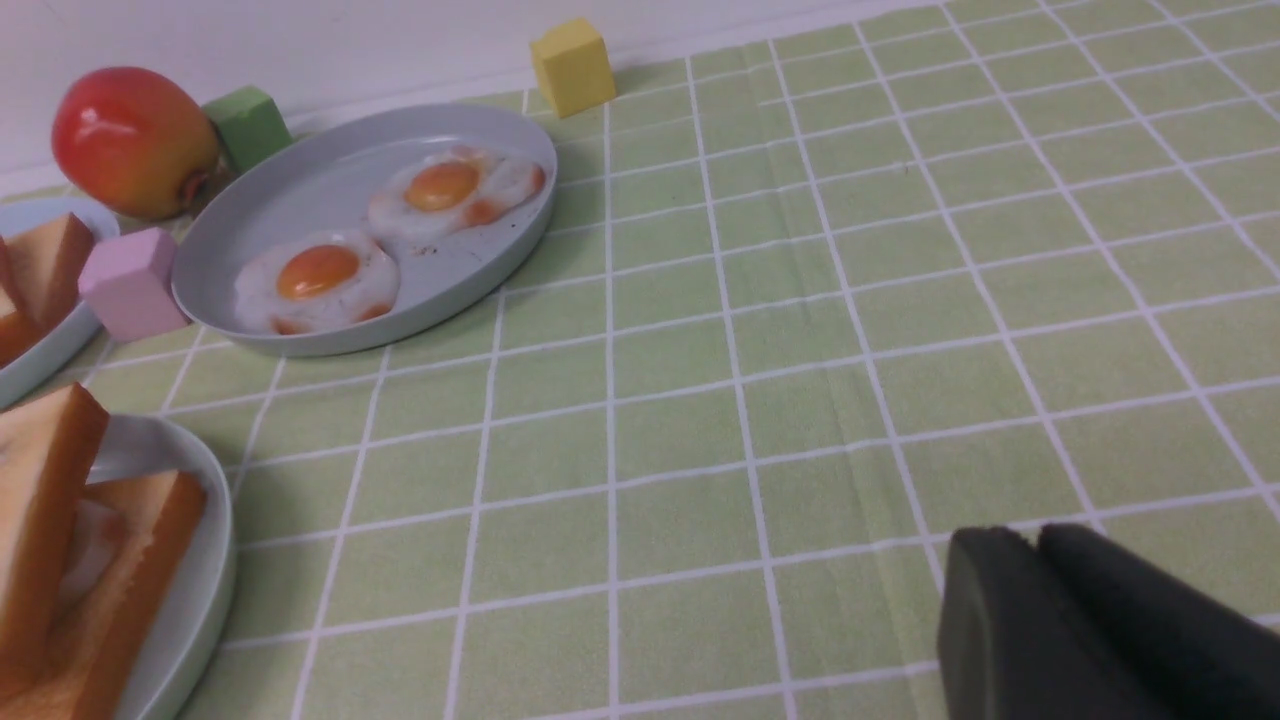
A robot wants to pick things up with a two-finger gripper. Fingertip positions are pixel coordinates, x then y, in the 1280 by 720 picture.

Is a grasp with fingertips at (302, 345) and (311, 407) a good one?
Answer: No

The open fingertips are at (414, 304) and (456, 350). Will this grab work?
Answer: Yes

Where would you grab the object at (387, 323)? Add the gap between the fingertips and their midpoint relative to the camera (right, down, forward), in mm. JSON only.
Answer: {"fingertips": [[207, 406], [349, 318]], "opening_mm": 66, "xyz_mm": [-159, -7, 384]}

